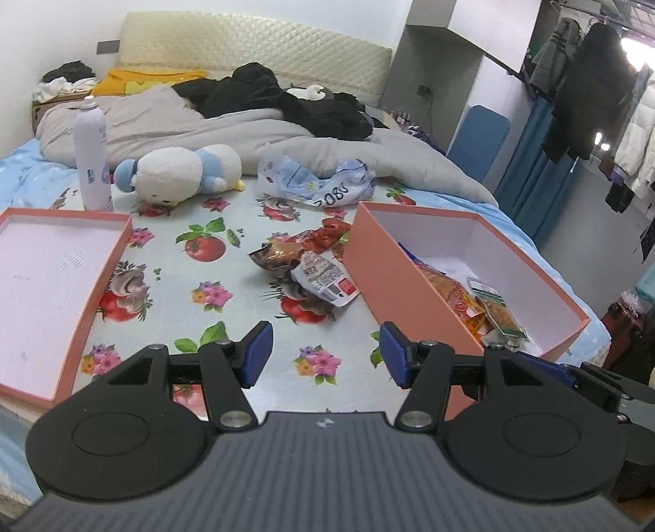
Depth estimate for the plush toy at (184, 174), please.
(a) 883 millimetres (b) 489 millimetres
b
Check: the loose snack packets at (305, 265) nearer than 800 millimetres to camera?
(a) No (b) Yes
b
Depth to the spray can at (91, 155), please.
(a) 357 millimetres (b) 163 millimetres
a
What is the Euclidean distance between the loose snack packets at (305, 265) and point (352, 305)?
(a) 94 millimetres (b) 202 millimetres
a
